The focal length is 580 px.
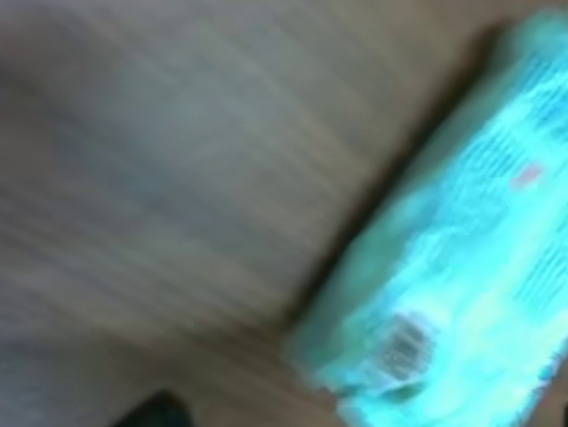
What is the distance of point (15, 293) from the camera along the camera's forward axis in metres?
0.128

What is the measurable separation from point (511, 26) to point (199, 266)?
0.112 metres

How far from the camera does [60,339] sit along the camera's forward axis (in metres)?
0.132

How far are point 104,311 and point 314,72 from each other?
0.073 metres

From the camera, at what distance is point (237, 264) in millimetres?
144

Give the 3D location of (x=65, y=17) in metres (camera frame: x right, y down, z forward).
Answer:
(-0.043, -0.039, 0.125)

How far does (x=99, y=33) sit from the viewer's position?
0.417ft

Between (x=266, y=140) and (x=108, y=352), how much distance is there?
0.059 meters

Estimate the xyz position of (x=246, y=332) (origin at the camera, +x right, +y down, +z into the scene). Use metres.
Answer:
(-0.009, 0.029, 0.147)

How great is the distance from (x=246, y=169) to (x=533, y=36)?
0.082 m

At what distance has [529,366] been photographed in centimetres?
14.4

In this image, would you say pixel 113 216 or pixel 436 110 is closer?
pixel 113 216

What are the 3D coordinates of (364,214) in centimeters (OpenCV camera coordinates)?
(2.2, 0.0, 15.4)

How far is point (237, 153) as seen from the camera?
0.460 feet

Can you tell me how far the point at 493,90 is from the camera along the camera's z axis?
0.141m

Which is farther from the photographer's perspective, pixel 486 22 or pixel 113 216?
pixel 486 22

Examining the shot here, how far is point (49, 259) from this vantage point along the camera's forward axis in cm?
13.0

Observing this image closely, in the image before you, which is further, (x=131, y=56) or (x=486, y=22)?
(x=486, y=22)

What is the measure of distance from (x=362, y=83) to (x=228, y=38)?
36 mm

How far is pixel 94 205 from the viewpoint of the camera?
0.131m

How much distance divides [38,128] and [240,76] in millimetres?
43
